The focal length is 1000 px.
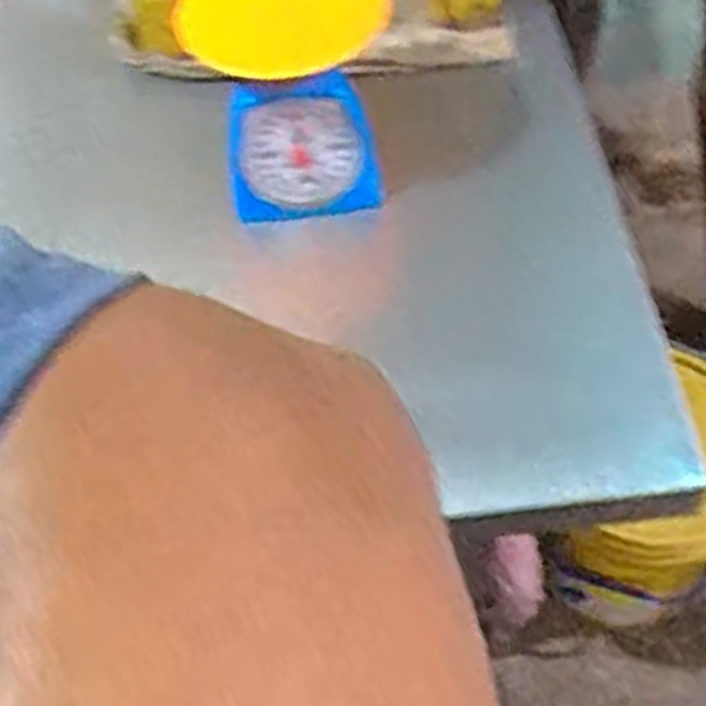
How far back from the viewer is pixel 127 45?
101.0 centimetres

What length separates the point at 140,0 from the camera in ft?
3.180

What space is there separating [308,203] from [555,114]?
0.844ft

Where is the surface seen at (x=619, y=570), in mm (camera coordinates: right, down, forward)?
(329, 267, 1246)

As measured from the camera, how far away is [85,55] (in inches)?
41.40

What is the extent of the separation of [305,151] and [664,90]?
99.1cm

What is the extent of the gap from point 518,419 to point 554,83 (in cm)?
34.3

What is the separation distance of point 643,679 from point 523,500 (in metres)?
0.835

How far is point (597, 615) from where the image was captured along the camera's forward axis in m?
1.434

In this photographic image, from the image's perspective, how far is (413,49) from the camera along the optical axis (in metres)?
0.952

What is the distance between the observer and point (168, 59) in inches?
38.18

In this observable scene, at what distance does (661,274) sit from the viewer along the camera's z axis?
1756 millimetres

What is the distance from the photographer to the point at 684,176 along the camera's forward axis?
181.9 centimetres

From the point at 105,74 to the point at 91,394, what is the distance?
3.195ft

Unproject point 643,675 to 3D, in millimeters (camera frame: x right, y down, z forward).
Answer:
(406, 448, 1417)

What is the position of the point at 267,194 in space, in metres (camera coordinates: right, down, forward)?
(-0.074, -0.138, 0.865)

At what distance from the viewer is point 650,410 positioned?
0.741m
